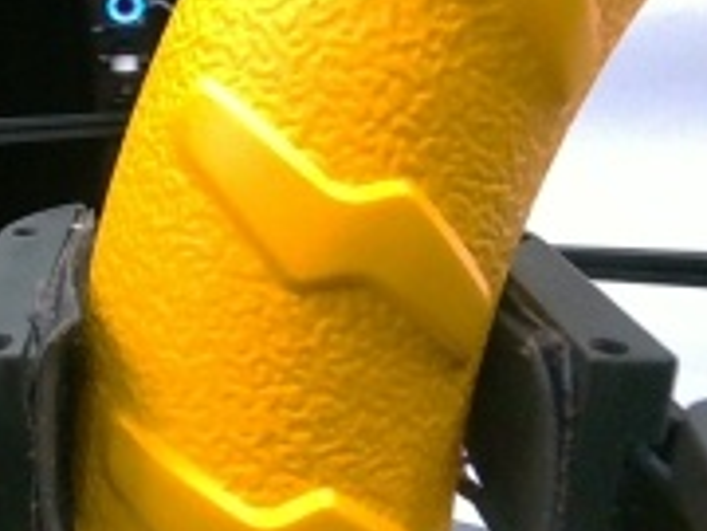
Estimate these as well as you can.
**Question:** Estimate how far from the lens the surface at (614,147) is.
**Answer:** about 168.6 centimetres

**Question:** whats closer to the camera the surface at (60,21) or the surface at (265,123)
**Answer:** the surface at (265,123)

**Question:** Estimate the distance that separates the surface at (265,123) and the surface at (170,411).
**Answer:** about 2.7 centimetres

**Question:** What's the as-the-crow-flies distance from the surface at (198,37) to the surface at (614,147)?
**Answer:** about 169.6 centimetres

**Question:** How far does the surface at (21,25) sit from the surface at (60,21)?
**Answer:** about 7.9 centimetres

